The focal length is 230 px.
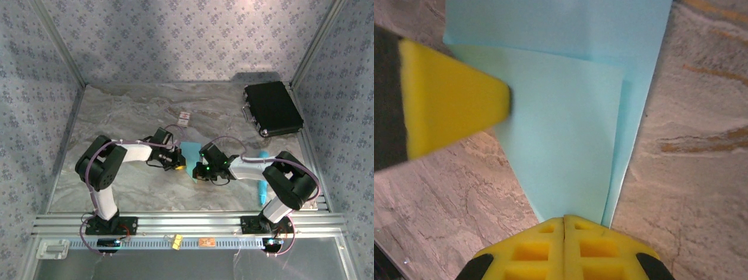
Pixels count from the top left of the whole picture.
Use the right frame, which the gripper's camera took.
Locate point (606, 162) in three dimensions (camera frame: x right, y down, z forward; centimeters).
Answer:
(1.5, 0.7, 7.7)

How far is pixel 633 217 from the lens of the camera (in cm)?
7.7

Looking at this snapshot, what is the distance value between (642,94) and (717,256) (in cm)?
5.1

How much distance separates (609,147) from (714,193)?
3.1cm

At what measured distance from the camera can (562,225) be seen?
8.2 centimetres

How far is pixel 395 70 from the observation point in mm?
63

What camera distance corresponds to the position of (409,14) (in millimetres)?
128

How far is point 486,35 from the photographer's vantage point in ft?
0.318

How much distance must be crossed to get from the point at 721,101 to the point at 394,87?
0.281ft

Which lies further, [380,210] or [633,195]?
[380,210]

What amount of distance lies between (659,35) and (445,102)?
65 mm

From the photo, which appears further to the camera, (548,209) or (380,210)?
(380,210)

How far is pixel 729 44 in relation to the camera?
0.173 ft

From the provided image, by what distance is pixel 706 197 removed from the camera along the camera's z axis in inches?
2.47

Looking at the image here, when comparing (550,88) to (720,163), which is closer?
(720,163)

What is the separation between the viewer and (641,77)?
0.065 meters

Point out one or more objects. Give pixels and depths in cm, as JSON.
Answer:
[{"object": "paper", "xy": [567, 141], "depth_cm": 8.4}]

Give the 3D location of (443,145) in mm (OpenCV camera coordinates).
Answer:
(-38, 2, 74)
